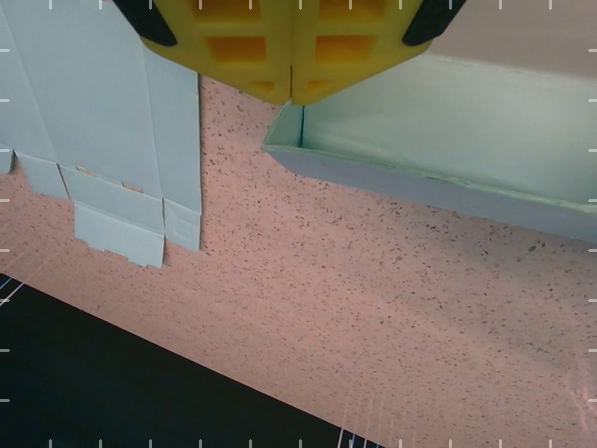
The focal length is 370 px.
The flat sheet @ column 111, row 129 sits 27 centimetres from the camera.
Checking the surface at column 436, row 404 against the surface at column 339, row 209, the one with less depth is the surface at column 339, row 209.
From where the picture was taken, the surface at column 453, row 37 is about 15 centimetres away.
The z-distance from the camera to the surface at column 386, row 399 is 42 centimetres.
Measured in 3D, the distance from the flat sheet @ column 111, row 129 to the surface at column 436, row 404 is 41 centimetres.
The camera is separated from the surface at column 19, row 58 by 25 centimetres.
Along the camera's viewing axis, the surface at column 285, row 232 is 29 centimetres out.
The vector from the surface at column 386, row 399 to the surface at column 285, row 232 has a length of 26 centimetres.
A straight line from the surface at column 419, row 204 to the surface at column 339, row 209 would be 5 centimetres long.
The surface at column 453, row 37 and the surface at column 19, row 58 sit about 28 centimetres from each other.
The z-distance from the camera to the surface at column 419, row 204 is 24 centimetres.
